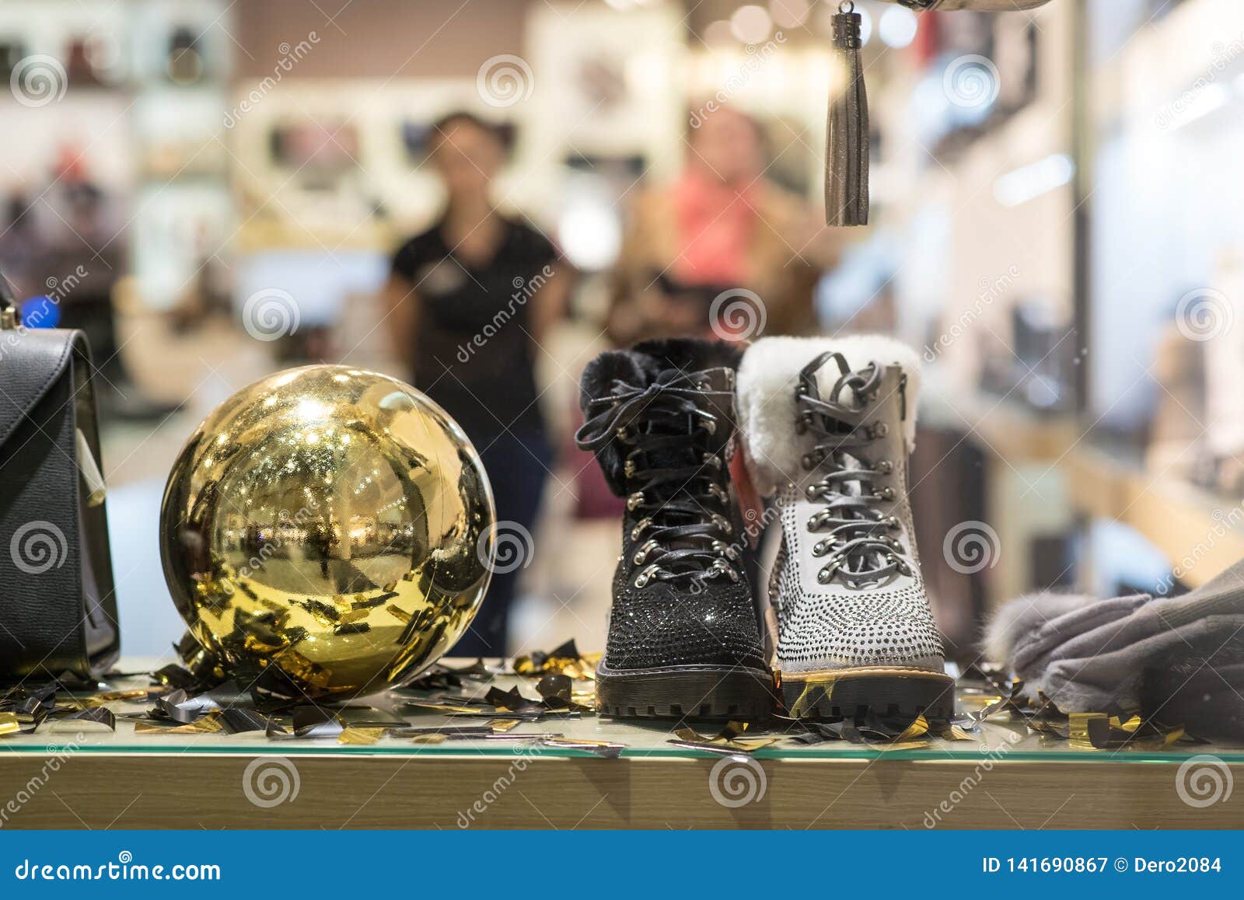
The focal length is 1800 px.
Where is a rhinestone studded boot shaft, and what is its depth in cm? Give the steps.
Pixel: (843, 528)
Edges: (818, 342), (874, 711)
Size in the image = √((874 - 818)² + (711 - 342)²) = 373 px
Real size ≈ 22.3 cm
Depth = focal length × real size / size in the image = 1800 × 22.3 / 373 = 107.6 cm
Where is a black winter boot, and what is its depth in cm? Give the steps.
Pixel: (673, 537)
Edges: (655, 343), (692, 716)
Size in the image = √((692 - 655)² + (716 - 343)²) = 375 px
Real size ≈ 22.7 cm
Depth = focal length × real size / size in the image = 1800 × 22.7 / 375 = 109.0 cm
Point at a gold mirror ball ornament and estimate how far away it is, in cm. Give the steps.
Pixel: (327, 530)
Edges: (163, 507), (491, 552)
Size in the image = √((491 - 163)² + (552 - 507)²) = 331 px
Real size ≈ 19.0 cm
Depth = focal length × real size / size in the image = 1800 × 19.0 / 331 = 103.3 cm
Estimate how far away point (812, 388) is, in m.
1.089
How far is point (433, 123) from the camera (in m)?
1.559
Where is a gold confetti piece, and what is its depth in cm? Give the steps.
Pixel: (725, 738)
Edges: (675, 735), (780, 738)
Size in the image = √((780 - 675)² + (738 - 735)²) = 105 px
Real size ≈ 5.8 cm
Depth = focal length × real size / size in the image = 1800 × 5.8 / 105 = 99.4 cm
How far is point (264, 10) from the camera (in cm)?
155.2
